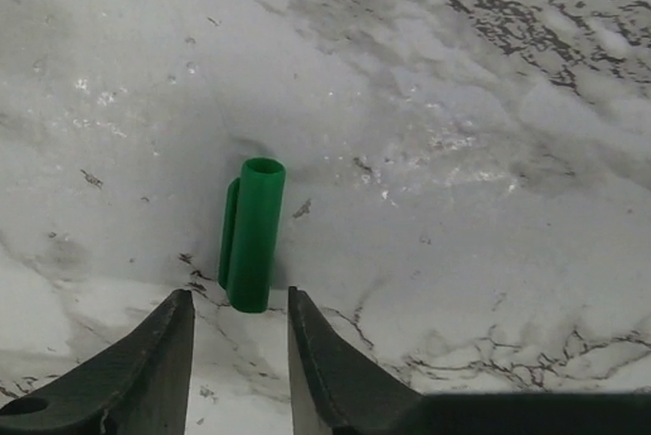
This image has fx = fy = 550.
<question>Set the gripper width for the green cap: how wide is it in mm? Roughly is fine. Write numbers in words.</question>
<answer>Fifteen millimetres</answer>
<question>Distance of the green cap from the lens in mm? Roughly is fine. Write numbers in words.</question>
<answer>One hundred thirty-eight millimetres</answer>
